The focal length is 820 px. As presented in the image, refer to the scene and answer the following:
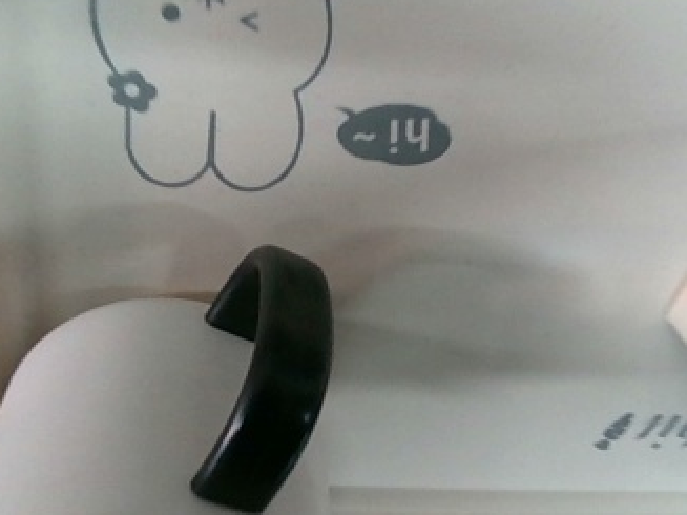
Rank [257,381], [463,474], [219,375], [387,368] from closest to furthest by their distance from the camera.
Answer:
[257,381]
[219,375]
[387,368]
[463,474]

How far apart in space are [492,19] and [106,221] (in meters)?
0.106

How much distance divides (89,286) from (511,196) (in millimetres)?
113

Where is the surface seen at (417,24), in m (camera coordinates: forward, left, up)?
(0.188, -0.017, 0.053)

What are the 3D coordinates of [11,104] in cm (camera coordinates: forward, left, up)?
(18.8, 7.6, 3.5)

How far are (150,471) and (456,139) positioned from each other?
0.107m

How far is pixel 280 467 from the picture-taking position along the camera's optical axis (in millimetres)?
152

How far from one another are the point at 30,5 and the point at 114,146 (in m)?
0.036

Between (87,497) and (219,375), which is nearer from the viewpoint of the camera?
(87,497)

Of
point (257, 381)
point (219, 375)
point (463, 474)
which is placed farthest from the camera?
point (463, 474)

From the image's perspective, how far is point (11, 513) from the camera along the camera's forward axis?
0.152 m

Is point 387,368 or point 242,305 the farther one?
point 387,368

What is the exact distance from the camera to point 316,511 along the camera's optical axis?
177 millimetres

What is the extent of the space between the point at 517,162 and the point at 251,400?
0.329 ft

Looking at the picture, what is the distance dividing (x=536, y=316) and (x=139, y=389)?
11.7 centimetres

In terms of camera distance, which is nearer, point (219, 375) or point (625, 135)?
point (219, 375)

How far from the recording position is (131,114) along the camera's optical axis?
192 mm

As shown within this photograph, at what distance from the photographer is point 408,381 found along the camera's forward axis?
0.243 m

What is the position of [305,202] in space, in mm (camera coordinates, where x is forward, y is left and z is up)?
(209, 10, 14)

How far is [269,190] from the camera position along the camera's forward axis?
0.676 feet

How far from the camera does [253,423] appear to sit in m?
0.148

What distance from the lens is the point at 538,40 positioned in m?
0.193

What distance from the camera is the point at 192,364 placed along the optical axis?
0.189m
